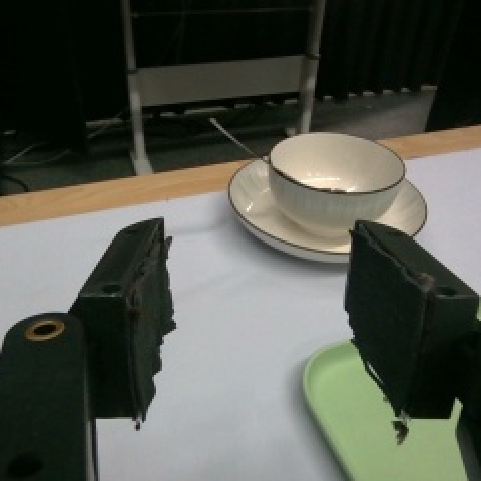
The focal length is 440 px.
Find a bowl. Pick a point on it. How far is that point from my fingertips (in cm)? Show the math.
Where the fingertips would meet: at (258, 265), depth ≈ 11.2 cm
Bowl: at (335, 173), depth ≈ 41.7 cm
Forward = object depth - fingertip depth = 41.7 - 11.2 = 30.5 cm
Right of the fingertips ≈ 10.4 cm
Down from the fingertips ≈ -7.1 cm
Straight-line distance = sqrt(forward^2 + right^2 + down^2) = sqrt(30.5^2 + 10.4^2 + (-7.1)^2) = 33.0 cm
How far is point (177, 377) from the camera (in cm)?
27.5
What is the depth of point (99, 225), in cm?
41.2
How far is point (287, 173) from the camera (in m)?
0.403
